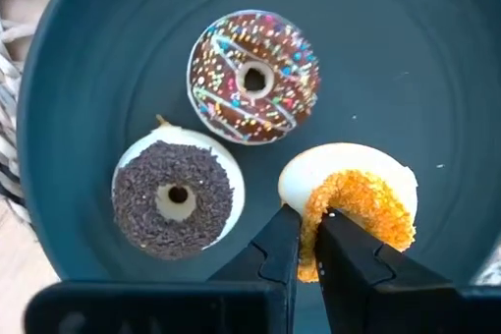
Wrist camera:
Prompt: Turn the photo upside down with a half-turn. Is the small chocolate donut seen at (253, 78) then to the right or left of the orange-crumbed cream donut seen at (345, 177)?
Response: Right

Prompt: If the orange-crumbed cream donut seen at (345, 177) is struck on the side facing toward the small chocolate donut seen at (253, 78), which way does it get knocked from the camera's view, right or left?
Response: Right

